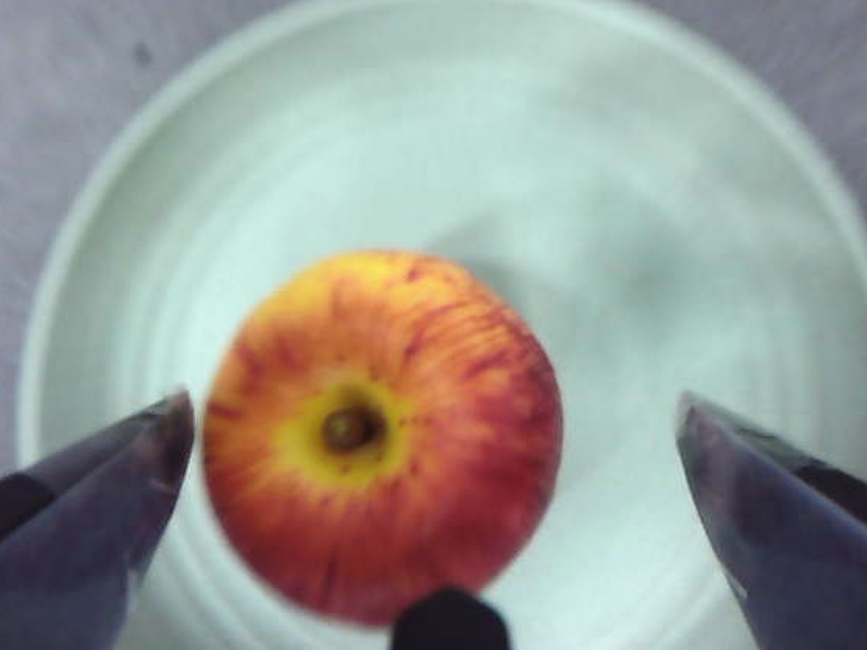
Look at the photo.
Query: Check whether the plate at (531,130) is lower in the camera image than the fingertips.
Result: nope
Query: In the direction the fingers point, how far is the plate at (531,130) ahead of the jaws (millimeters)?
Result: 77 millimeters
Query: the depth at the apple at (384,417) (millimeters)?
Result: 122 millimeters
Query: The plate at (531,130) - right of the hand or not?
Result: yep
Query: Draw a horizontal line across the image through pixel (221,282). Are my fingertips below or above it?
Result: below
